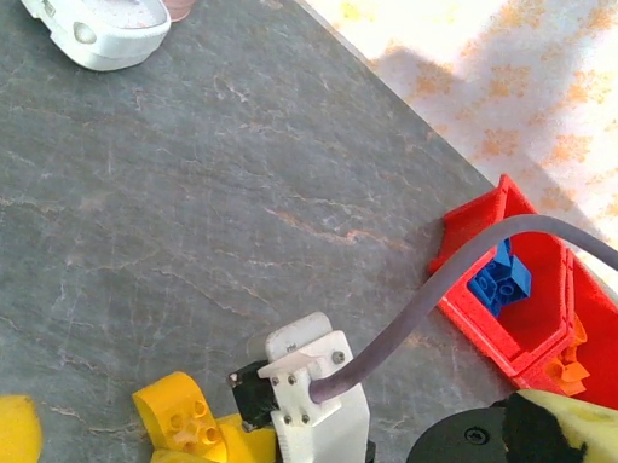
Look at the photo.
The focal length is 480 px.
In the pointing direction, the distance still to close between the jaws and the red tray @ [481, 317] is 0.31 meters.
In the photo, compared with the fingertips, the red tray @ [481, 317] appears higher.
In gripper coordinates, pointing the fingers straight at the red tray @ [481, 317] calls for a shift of 0.20 meters right and 0.19 meters down.
